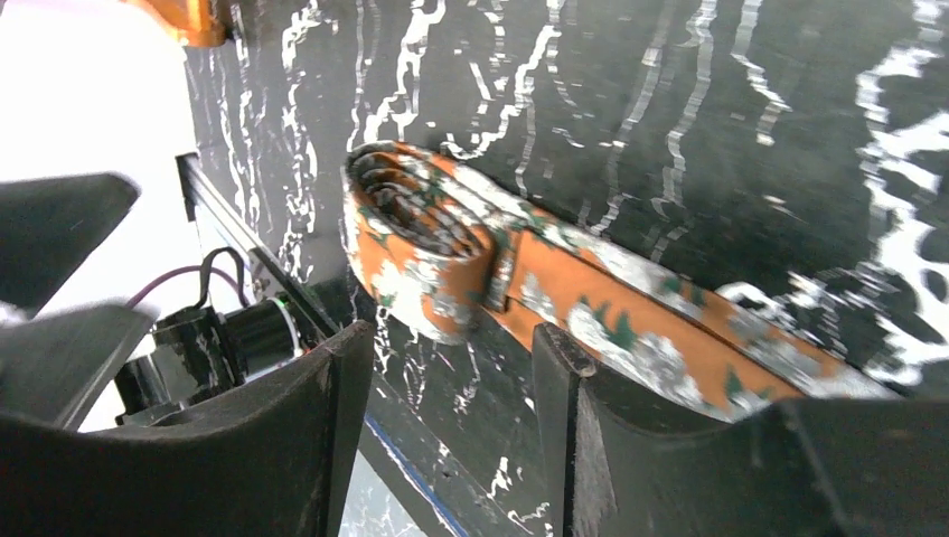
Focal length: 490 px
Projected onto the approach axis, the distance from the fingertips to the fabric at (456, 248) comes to 6.1 centimetres.
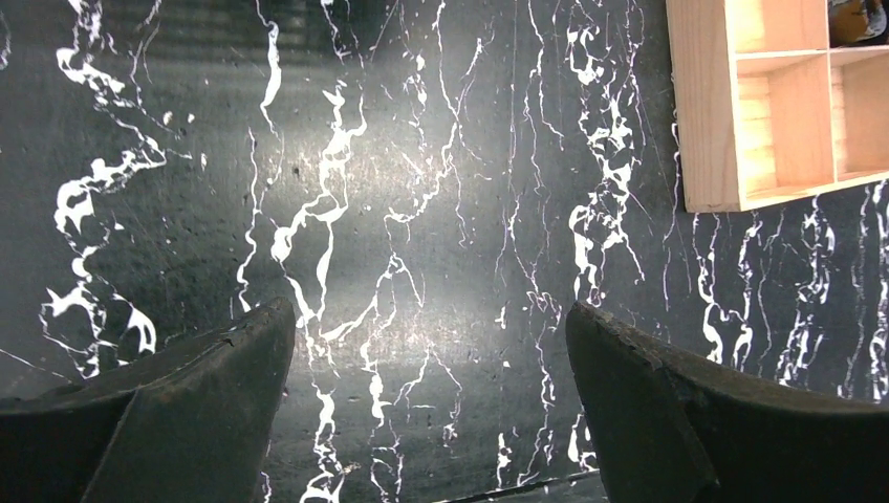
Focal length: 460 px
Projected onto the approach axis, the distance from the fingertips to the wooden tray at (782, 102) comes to 27.7 centimetres.
